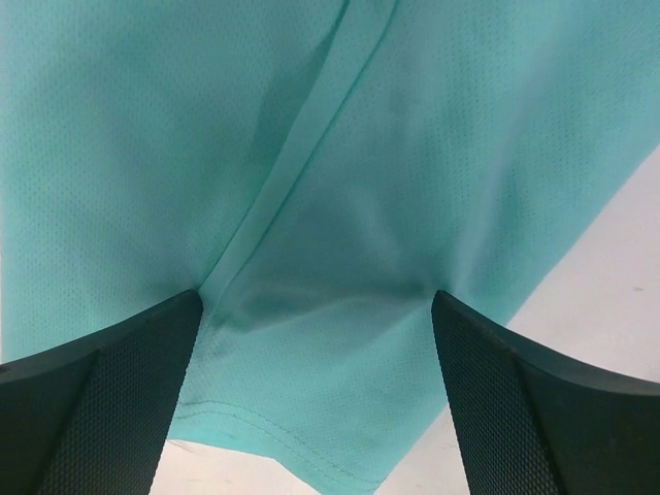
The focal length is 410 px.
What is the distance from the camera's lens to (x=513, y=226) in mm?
146

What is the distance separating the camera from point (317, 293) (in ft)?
0.484

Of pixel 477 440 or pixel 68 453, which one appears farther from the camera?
pixel 477 440

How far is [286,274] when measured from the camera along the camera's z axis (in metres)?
0.140

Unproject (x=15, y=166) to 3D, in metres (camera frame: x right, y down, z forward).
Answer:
(-0.090, -0.024, 0.114)

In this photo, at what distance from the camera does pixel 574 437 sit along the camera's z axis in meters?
0.061

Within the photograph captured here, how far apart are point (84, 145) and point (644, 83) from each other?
16.8 centimetres

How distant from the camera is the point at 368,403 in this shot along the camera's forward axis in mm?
180

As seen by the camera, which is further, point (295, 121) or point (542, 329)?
point (542, 329)

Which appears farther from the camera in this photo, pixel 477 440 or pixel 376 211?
pixel 376 211

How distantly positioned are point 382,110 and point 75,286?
0.114 m

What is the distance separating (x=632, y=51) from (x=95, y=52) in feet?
0.493

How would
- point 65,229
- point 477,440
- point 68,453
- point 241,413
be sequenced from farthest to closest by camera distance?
point 241,413 > point 65,229 > point 477,440 > point 68,453

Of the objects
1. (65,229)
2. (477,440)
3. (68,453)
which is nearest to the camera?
(68,453)

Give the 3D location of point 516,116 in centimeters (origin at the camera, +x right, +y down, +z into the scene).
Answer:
(5.8, -4.2, 12.5)

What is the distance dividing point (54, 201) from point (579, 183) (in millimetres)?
170

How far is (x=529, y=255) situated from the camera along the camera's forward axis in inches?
6.04

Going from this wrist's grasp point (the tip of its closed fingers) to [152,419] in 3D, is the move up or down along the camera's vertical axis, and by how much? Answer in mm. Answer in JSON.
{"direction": "down", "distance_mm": 29}

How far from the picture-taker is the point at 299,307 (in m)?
0.150

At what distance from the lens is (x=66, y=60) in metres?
0.102

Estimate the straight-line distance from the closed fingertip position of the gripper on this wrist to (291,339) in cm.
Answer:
2.2

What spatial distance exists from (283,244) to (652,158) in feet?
0.439

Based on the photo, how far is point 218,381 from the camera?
0.535ft

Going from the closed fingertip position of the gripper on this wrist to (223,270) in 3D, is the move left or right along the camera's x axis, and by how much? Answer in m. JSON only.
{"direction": "left", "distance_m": 0.030}

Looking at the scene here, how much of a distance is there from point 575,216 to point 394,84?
86mm

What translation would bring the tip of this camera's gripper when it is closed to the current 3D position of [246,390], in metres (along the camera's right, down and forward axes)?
(-0.029, 0.041, 0.020)

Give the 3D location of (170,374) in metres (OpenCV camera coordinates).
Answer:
(-0.048, 0.037, 0.121)
